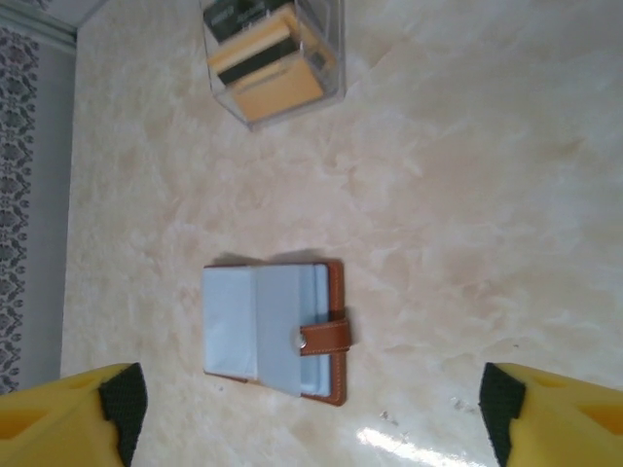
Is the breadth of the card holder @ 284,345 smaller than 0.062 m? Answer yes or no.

no

